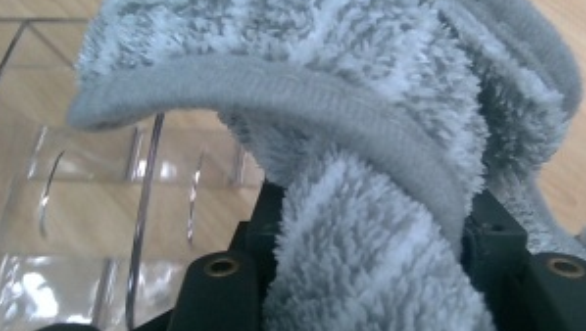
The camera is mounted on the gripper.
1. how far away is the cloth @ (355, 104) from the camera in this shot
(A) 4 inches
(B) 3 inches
(B)
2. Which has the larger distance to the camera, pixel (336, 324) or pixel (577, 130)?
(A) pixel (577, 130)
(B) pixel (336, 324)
(A)
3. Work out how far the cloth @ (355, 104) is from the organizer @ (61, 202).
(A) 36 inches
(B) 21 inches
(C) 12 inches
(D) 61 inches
(C)
